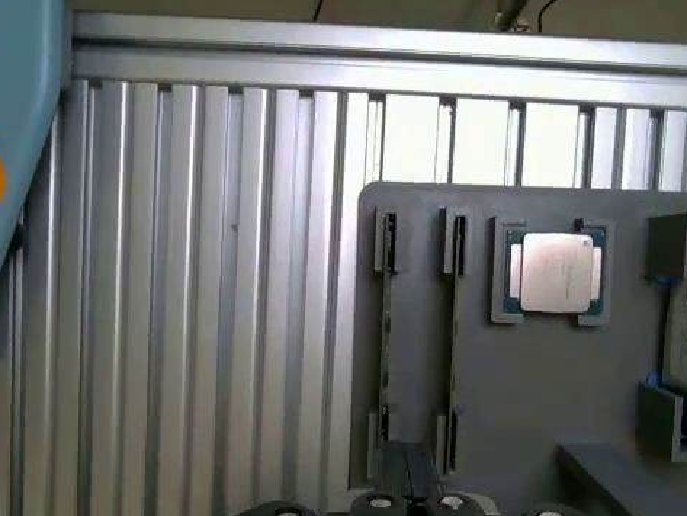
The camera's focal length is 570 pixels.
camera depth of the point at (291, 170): 33 cm
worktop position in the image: (211, 303)
